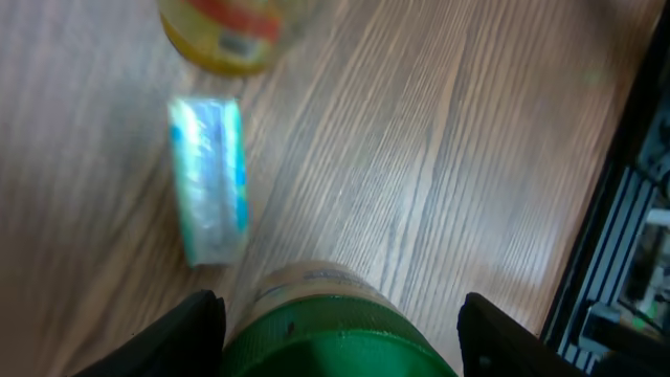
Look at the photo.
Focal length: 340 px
(1) Estimate the distance between the camera and the spot at pixel (599, 260). Reply in plain English.
Solution: Roughly 32.3 centimeters from the viewpoint.
(2) So how far away from us is the small blue-and-white packet at (210, 178) in this picture? Reply in plain English.
Solution: It's roughly 14.7 centimeters from the lens.
(3) between the spot at pixel (497, 302) and the spot at pixel (136, 138) which is further from camera
Reply in plain English.
Solution: The spot at pixel (497, 302) is farther.
